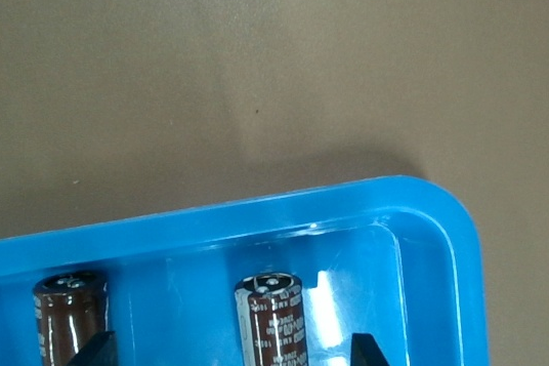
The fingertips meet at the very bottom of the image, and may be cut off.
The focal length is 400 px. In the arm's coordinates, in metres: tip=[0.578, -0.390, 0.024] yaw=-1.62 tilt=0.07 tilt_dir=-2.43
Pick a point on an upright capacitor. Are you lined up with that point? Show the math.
Upright capacitor: at (276, 334)
Going straight down, the gripper lands at: (235, 323)
Gap right in the picture ≈ 0.018 m
Gap up in the picture ≈ 0.008 m, after correcting for the viewing angle (in raw pixels, the point is below the landing spot)
Picture right, in the arm's axes = (cos(yaw), sin(yaw)) = (cos(-1.62), sin(-1.62)) = (-0.049, -0.999)
Picture up, in the arm's axes = (-sin(yaw), cos(yaw)) = (0.999, -0.049)
Move = gap right × picture right + gap up × picture up = 0.018 × (-0.049, -0.999) + 0.008 × (0.999, -0.049) = (0.007, -0.018) m
Goal = tip + move = (0.578, -0.390) + (0.007, -0.018) = (0.585, -0.408) m
Distance to move = √(0.007² + (-0.018)²) = 0.019 m
Lined up (within 0.02 m)? 0.019 < 0.02, so yes
